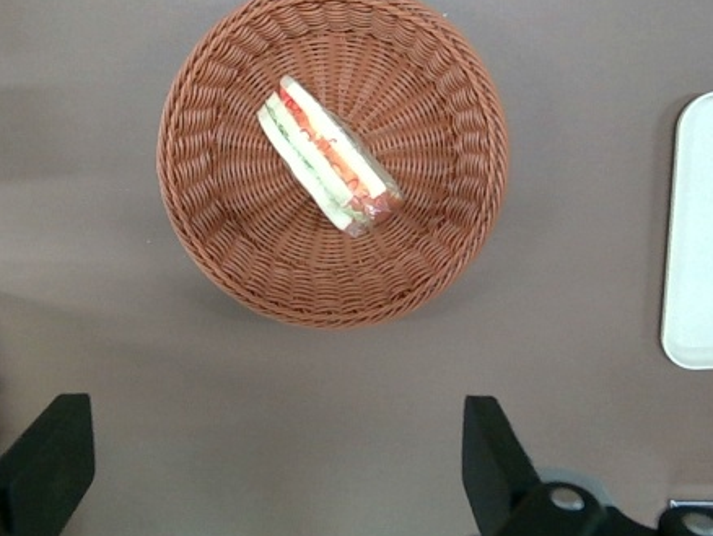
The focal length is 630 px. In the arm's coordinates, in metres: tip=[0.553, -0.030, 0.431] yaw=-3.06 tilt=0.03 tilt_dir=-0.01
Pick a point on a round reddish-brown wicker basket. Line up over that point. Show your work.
Round reddish-brown wicker basket: pixel (196, 235)
Spot straight below the gripper: (323, 205)
Error right in the image ≈ -0.113 m
Error up in the image ≈ -0.038 m
Image right, in the arm's axes = (cos(yaw), sin(yaw)) = (cos(-3.06), sin(-3.06)) = (-0.997, -0.082)
Image up, in the arm's axes = (-sin(yaw), cos(yaw)) = (0.082, -0.997)
Move = error right * image right + error up * image up = -0.113 * (-0.997, -0.082) + (-0.038) * (0.082, -0.997) = (0.110, 0.047) m
Target = tip + move = (0.553, -0.030) + (0.110, 0.047) = (0.663, 0.017) m
Length of the move = sqrt(0.110^2 + 0.047^2) = 0.120 m
Lined up to begin with (within 0.02 m)? 0.120 >= 0.02, so no
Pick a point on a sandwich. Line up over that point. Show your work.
Sandwich: pixel (326, 153)
Spot straight below the gripper: (323, 205)
Error right in the image ≈ 0.002 m
Error up in the image ≈ 0.036 m
Image right, in the arm's axes = (cos(yaw), sin(yaw)) = (cos(-3.06), sin(-3.06)) = (-0.997, -0.082)
Image up, in the arm's axes = (-sin(yaw), cos(yaw)) = (0.082, -0.997)
Move = error right * image right + error up * image up = 0.002 * (-0.997, -0.082) + 0.036 * (0.082, -0.997) = (0.001, -0.036) m
Target = tip + move = (0.553, -0.030) + (0.001, -0.036) = (0.554, -0.066) m
Length of the move = sqrt(0.001^2 + (-0.036)^2) = 0.036 m
Lined up to begin with (within 0.02 m)? 0.036 >= 0.02, so no
